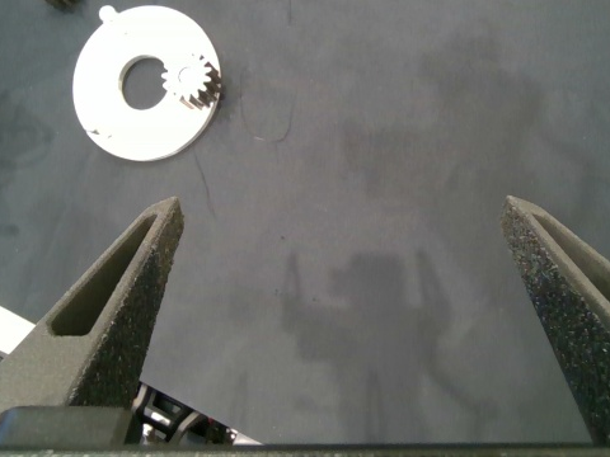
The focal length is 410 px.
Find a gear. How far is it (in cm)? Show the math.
Location: (193, 78)
Endpoints: (176, 96), (216, 71)
Apparent size = √((216 − 176)² + (96 − 71)²) = 47 px
Real size ≈ 3.8 cm
Depth = focal length × real size / apparent size = 410 × 3.8 / 47 = 33.1 cm
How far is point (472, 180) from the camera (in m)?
0.327
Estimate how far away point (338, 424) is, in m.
0.333
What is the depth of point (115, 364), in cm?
8.2
